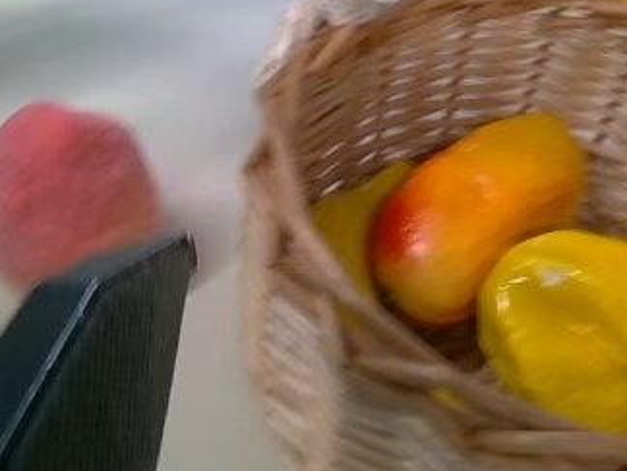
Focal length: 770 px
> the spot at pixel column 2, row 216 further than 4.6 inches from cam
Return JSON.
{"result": true}
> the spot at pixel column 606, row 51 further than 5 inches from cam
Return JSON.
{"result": true}
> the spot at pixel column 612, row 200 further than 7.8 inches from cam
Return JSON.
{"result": true}
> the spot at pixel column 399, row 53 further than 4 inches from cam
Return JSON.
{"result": true}
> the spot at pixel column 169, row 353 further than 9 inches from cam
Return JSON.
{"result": false}
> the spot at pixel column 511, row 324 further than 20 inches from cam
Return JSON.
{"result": false}
